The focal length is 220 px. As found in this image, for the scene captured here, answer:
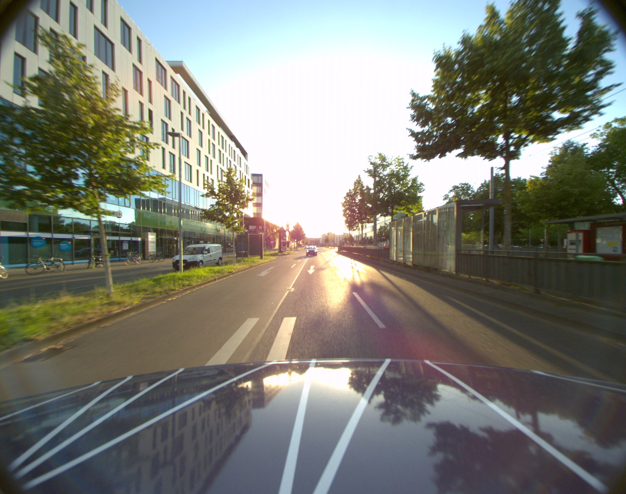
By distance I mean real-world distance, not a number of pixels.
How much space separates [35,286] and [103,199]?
8.16m

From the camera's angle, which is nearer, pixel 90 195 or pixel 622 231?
pixel 90 195

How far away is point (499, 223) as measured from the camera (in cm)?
3486

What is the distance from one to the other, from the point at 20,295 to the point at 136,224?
693 inches

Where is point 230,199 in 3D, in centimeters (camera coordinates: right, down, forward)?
(-601, -362, 1582)

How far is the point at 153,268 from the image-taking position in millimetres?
17812

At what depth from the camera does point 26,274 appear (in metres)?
11.9

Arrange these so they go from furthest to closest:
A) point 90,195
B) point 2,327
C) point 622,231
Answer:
1. point 622,231
2. point 90,195
3. point 2,327

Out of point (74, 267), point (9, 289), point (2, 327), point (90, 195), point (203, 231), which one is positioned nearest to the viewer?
point (2, 327)

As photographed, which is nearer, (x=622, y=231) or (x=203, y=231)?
(x=622, y=231)

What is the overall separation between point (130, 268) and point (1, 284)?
269 inches

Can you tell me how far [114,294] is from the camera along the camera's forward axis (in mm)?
7205

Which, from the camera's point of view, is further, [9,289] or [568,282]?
[9,289]

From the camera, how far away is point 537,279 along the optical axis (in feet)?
16.1

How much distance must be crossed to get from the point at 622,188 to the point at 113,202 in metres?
48.5

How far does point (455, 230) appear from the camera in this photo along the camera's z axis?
25.7 ft

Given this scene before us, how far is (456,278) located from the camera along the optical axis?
7.85 m

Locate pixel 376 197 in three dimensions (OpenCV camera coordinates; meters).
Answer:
(4.42, -3.67, 15.54)

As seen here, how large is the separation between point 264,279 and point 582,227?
20581 mm

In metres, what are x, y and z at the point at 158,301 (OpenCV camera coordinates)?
(-4.79, 1.58, 6.74)

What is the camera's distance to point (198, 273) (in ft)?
36.2

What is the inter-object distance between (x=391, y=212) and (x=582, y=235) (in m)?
11.6

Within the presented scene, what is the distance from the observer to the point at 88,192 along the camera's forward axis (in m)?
6.97
